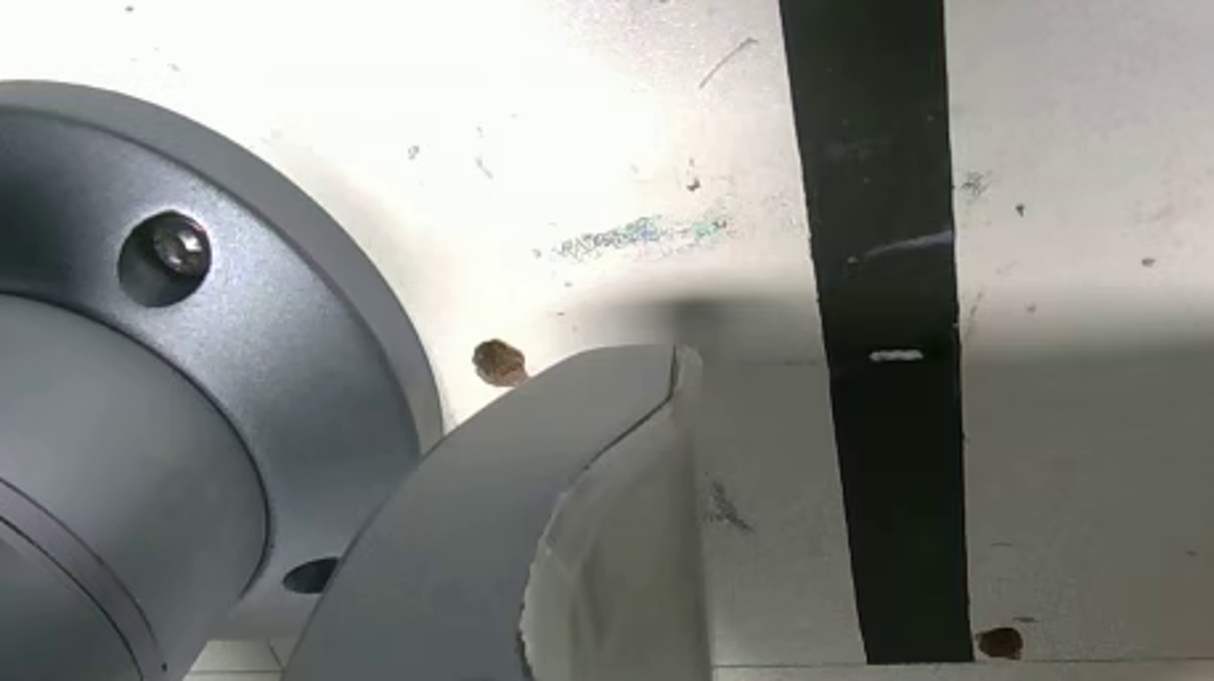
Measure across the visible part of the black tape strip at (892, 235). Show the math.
Actual size ≈ 2.0 cm
Edges: (810, 241), (953, 232)
Size in the image = √((953 - 810)² + (241 - 232)²) = 143 px
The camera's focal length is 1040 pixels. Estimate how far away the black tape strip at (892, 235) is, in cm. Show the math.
Depth = focal length · actual size / size in the image = 1040 · 2.0 / 143 = 14.5 cm
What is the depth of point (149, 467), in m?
0.14
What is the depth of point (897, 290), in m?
0.15
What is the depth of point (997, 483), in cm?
16.9
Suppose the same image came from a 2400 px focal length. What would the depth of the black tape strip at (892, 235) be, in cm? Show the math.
Depth = focal length · actual size / size in the image = 2400 · 2.0 / 143 = 33.6 cm
